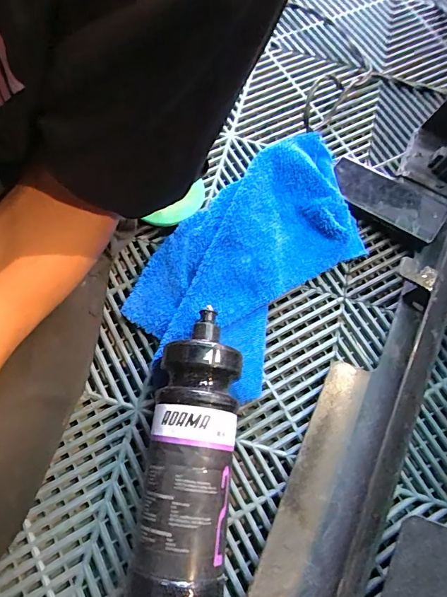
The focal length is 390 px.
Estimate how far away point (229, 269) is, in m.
0.458
